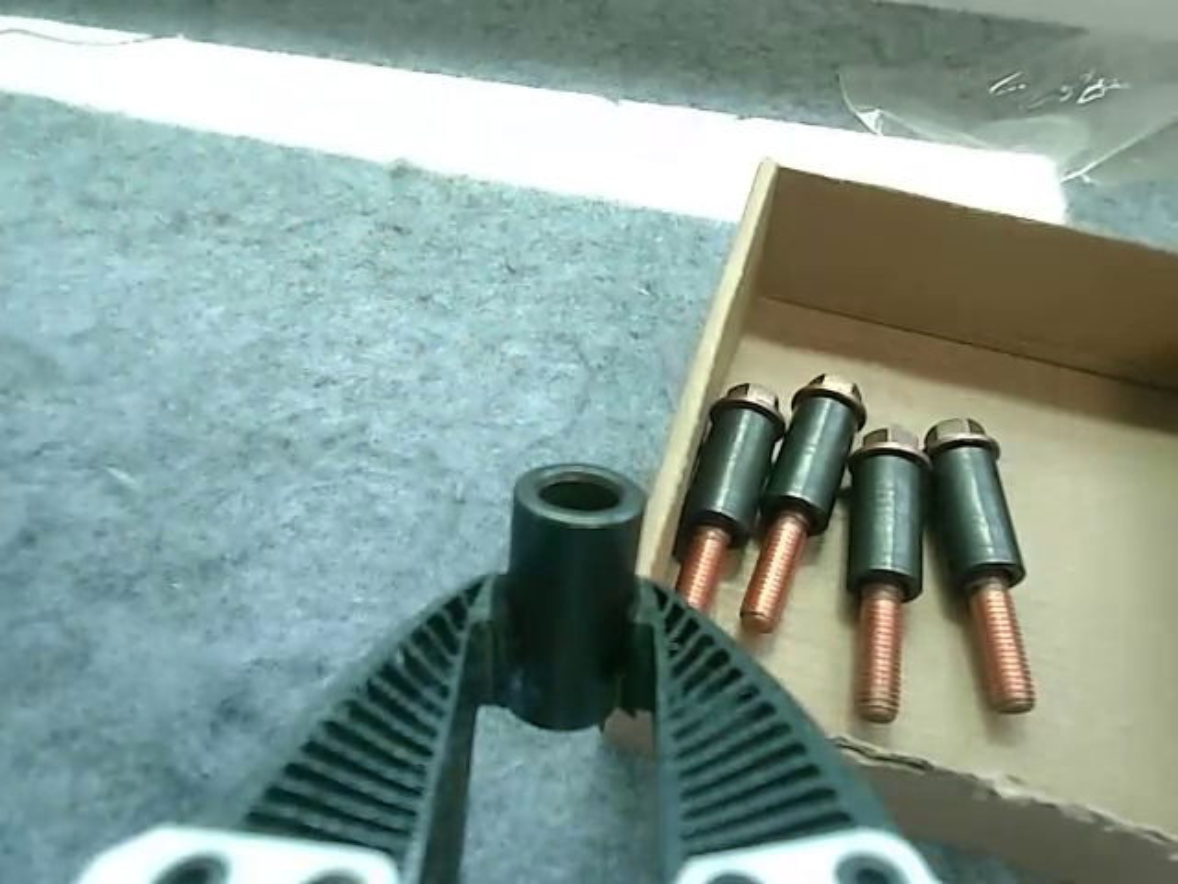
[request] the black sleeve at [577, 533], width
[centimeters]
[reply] 1.8 centimeters.
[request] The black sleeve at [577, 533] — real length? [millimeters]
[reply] 38 millimeters.
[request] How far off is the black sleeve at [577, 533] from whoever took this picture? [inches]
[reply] 4.3 inches.
